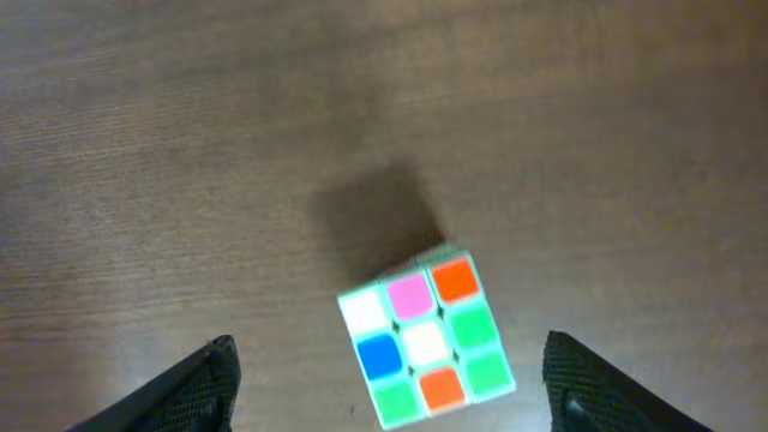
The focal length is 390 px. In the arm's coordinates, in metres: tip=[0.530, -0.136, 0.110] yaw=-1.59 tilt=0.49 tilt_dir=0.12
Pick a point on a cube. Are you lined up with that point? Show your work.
Cube: pixel (417, 316)
Going straight down, the gripper lands at: (390, 315)
Gap right in the picture ≈ 0.010 m
Gap up in the picture ≈ 0.000 m
Picture right, in the arm's axes = (cos(yaw), sin(yaw)) = (cos(-1.59), sin(-1.59)) = (-0.019, -1.000)
Picture up, in the arm's axes = (-sin(yaw), cos(yaw)) = (1.000, -0.019)
Move = gap right × picture right + gap up × picture up = 0.010 × (-0.019, -1.000) + 0.000 × (1.000, -0.019) = (0.000, -0.010) m
New position = tip + move = (0.530, -0.136) + (0.000, -0.010) = (0.530, -0.146) m
Length of the move = √(0.000² + (-0.010)²) = 0.010 m
Lined up (within 0.02 m)? 0.010 < 0.02, so yes
